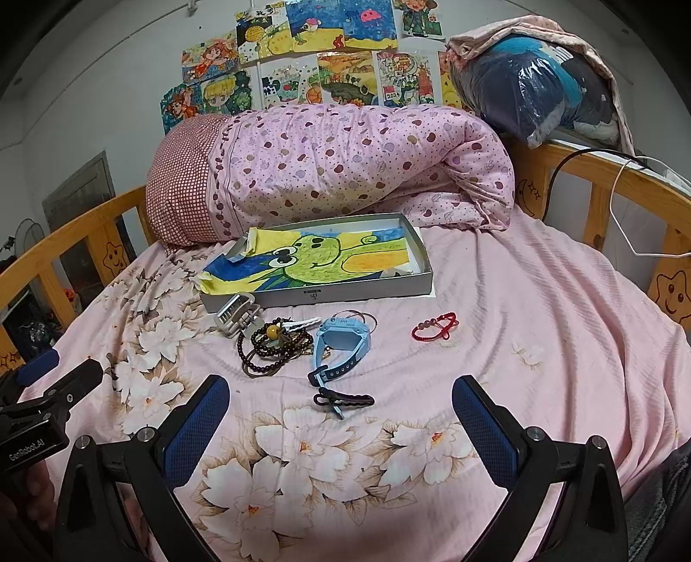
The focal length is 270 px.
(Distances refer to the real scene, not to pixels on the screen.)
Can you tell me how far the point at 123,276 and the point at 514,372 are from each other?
0.748 m

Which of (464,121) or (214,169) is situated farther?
(214,169)

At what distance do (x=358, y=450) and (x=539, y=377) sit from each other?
18.8cm

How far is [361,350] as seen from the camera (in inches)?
10.72

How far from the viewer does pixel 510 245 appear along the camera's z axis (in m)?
0.401

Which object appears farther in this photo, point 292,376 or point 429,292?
point 429,292

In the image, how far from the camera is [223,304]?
1.224 ft

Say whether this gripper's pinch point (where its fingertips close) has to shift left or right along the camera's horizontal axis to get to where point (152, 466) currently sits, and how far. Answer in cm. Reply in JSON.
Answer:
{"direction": "left", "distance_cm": 5.3}

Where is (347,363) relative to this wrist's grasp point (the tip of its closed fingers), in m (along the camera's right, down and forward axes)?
(0.006, 0.026, 0.133)

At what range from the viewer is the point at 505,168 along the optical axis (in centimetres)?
42.6

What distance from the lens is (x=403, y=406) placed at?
22.2 centimetres

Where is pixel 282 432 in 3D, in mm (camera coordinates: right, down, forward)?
(-51, 115, 211)

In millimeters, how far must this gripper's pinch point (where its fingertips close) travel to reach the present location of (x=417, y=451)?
105

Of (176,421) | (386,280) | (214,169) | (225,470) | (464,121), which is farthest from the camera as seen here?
(214,169)

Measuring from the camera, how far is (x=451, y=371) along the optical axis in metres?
0.242

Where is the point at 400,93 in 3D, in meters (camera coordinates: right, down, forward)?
(0.283, -0.985, 0.948)

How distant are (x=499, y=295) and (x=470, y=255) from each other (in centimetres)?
12.9

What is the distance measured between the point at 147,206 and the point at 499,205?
0.861 m

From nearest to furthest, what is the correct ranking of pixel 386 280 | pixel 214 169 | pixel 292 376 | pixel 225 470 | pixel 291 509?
pixel 291 509
pixel 225 470
pixel 292 376
pixel 386 280
pixel 214 169

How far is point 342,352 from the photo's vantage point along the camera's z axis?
29.1cm

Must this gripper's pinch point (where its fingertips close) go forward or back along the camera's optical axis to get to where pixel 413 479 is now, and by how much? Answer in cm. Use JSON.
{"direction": "forward", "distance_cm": 3.0}

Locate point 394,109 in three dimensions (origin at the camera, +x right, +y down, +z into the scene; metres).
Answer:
(0.139, -0.499, 0.549)

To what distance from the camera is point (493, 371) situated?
225 mm

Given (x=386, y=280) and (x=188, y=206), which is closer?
(x=386, y=280)

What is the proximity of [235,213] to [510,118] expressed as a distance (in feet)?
2.149

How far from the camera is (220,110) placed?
92.0 centimetres

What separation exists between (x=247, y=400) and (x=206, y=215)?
1.568 ft
